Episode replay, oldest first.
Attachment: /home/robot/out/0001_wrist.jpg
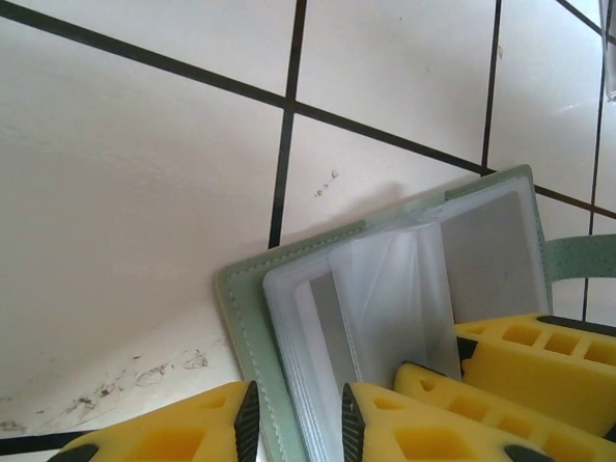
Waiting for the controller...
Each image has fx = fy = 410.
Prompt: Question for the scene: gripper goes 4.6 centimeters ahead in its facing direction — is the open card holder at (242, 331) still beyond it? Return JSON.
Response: {"answer": false}

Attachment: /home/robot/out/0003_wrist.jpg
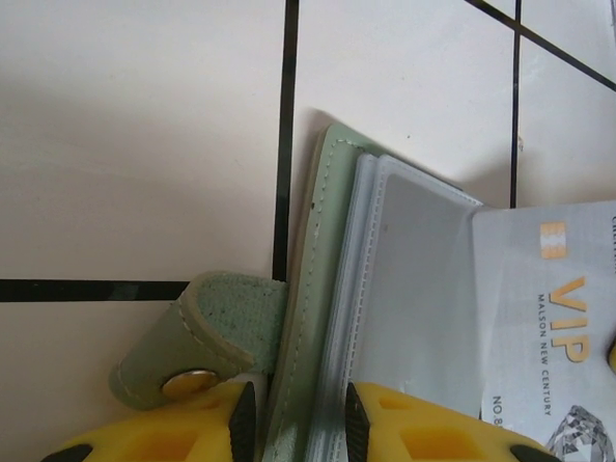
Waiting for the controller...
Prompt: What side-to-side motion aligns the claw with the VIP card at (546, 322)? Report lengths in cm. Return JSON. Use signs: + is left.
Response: {"left_cm": -7.8}

